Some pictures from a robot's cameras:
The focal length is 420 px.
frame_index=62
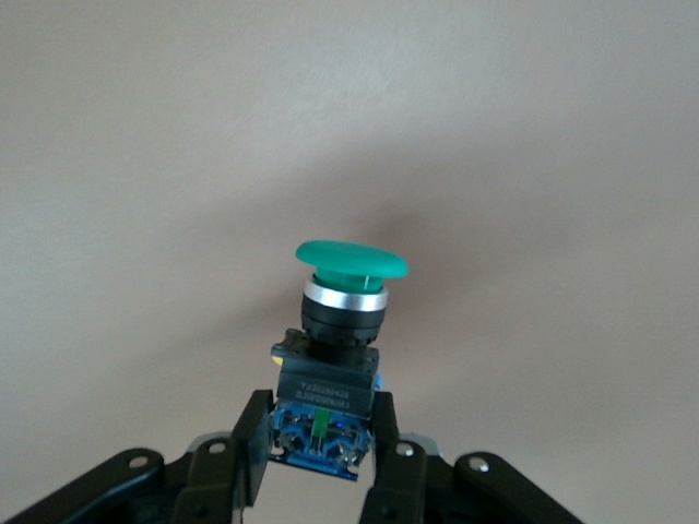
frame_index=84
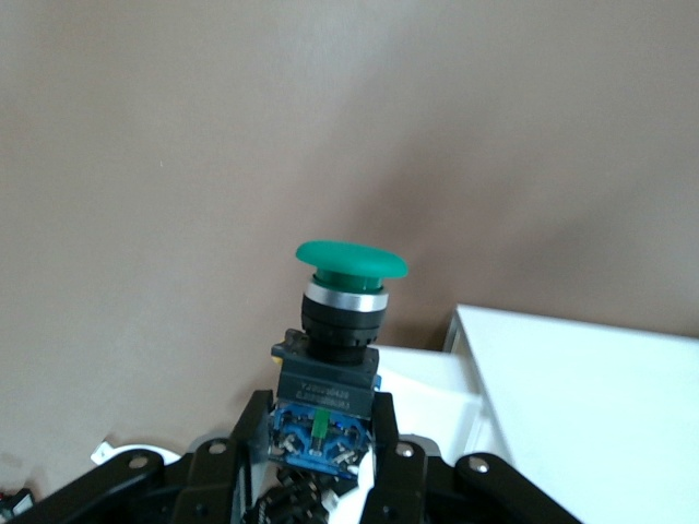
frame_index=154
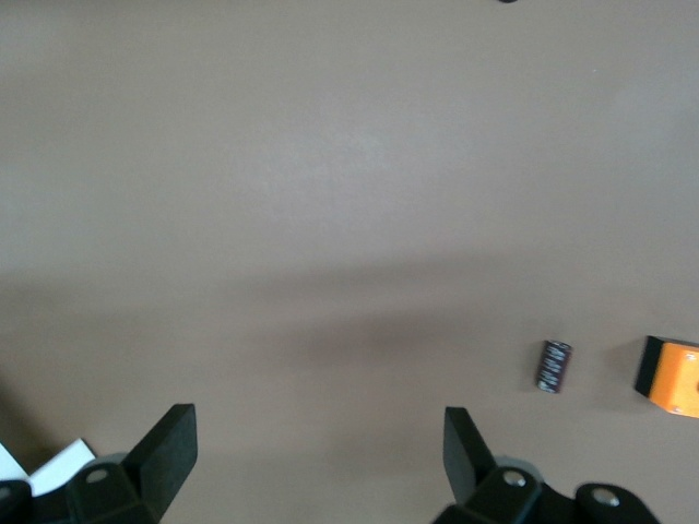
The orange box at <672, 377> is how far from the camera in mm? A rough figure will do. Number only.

497

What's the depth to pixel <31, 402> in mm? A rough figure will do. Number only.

567

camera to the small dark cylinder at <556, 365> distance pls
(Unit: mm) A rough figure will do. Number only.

527

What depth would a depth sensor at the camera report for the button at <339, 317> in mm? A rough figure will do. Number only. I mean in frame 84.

139

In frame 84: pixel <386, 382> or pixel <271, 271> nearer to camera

pixel <386, 382>

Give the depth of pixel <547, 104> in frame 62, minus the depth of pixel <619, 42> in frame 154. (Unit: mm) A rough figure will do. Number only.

-238

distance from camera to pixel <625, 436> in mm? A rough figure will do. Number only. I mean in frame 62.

328

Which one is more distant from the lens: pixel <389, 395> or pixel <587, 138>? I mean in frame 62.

pixel <587, 138>

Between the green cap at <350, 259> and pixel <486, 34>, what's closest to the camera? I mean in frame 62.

green cap at <350, 259>

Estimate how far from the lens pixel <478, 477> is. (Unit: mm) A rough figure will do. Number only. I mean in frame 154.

113

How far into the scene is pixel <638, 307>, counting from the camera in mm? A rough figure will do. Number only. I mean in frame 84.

454

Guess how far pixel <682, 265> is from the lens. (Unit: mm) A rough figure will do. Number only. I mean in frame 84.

432

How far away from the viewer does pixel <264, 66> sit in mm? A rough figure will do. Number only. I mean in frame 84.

370

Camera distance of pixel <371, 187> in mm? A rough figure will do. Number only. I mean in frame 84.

411

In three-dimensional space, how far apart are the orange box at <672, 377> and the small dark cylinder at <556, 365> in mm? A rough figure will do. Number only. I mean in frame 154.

127

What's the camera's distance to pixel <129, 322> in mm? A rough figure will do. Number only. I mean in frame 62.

313

